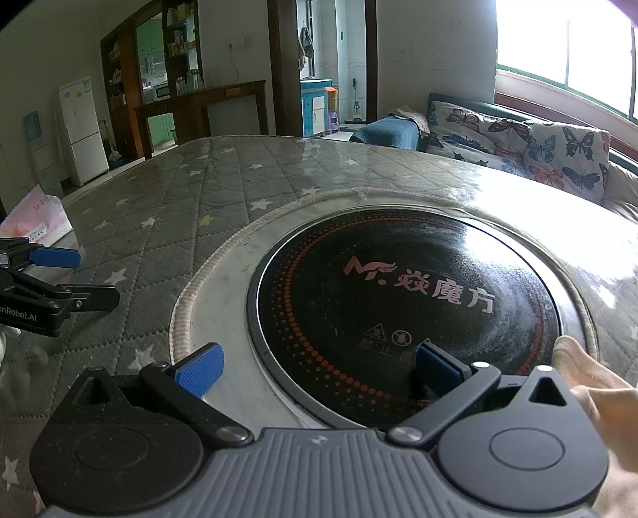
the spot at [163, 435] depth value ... 5.4 centimetres
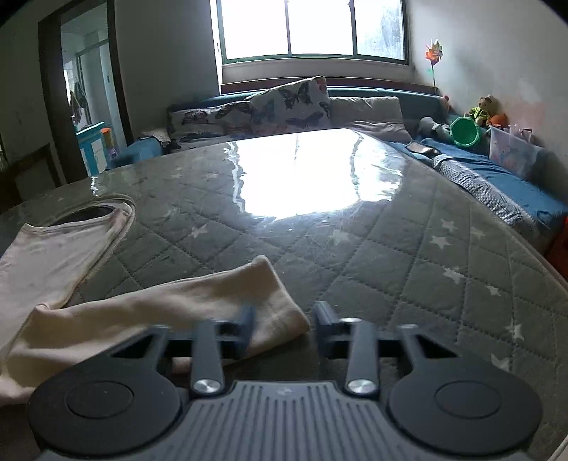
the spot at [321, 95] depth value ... 162.6 centimetres
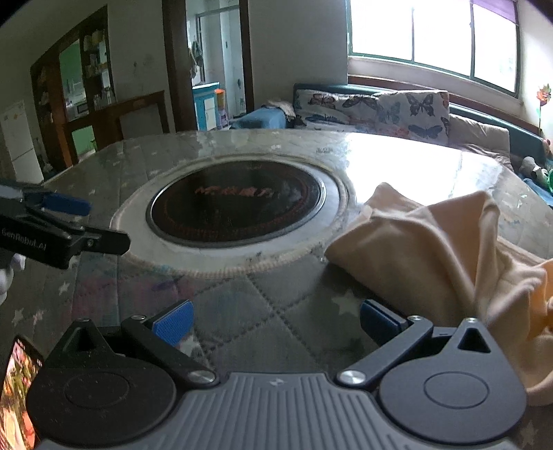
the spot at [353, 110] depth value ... 155.6 centimetres
